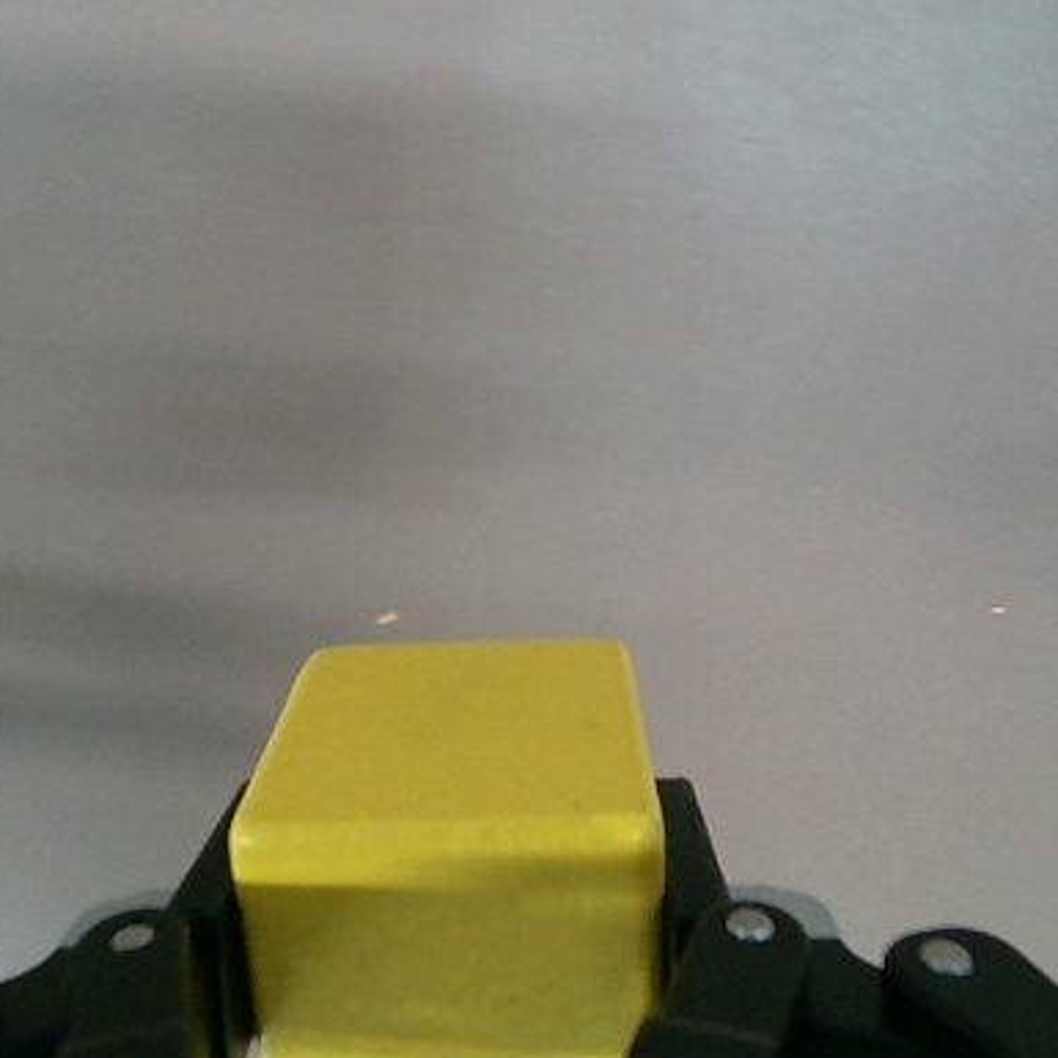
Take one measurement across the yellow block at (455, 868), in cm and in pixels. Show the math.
Physical size ≈ 4.8 cm
Opposite edges: (232, 868), (660, 868)
Size in the image = 660 − 232 = 428 px
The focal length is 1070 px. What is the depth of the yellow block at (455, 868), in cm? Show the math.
Distance = focal length × physical size ÷ size in the image = 1070 × 4.8 ÷ 428 = 12.0 cm
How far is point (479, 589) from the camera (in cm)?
42.7
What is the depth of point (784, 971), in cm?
10.6
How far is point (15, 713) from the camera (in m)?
0.46
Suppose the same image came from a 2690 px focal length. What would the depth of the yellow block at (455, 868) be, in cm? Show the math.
Distance = focal length × physical size ÷ size in the image = 2690 × 4.8 ÷ 428 = 30.2 cm
